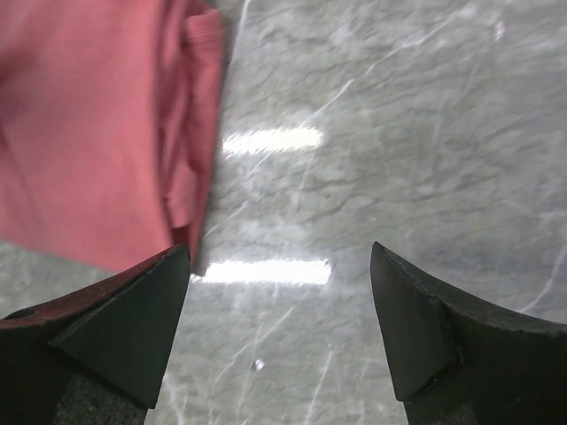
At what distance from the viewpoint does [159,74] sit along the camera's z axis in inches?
9.10

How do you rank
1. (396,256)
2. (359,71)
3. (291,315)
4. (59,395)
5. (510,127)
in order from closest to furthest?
(59,395) < (396,256) < (510,127) < (359,71) < (291,315)

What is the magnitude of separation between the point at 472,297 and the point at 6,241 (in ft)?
1.29

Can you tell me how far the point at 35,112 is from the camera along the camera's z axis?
271mm

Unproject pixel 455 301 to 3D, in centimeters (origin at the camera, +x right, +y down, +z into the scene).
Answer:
(4.1, 2.2, 8.5)

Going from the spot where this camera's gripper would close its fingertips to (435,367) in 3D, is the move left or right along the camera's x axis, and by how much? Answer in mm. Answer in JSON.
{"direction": "right", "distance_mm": 39}

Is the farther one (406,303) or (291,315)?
(291,315)

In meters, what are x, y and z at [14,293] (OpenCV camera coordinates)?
(-0.264, 0.079, 0.329)

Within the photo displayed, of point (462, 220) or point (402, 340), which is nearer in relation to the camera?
point (402, 340)

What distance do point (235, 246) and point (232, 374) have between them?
0.10 metres

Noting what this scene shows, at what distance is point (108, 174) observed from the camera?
0.825 ft

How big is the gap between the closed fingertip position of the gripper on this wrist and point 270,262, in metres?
0.10

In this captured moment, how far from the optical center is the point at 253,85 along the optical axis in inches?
9.30

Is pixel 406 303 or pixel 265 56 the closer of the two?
pixel 406 303

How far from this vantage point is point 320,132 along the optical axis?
226mm

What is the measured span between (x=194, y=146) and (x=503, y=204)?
0.20 metres

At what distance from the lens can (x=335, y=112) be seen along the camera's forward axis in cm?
22.2

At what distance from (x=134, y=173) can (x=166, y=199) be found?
30 millimetres

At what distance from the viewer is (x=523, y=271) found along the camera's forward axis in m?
0.20

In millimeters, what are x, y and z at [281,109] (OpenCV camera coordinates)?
(-6, -68, 232)

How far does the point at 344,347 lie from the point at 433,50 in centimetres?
19.5

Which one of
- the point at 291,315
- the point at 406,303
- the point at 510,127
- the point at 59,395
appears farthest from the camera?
the point at 291,315

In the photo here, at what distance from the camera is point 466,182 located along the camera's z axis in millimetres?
203

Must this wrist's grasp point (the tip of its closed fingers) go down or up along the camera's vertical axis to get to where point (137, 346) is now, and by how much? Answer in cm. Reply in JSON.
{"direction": "down", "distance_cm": 2.1}

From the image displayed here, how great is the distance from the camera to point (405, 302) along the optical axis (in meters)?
0.10

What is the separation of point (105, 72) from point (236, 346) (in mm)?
221

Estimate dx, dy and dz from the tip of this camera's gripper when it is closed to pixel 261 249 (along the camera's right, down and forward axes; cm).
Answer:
(-1.5, 0.9, 9.7)
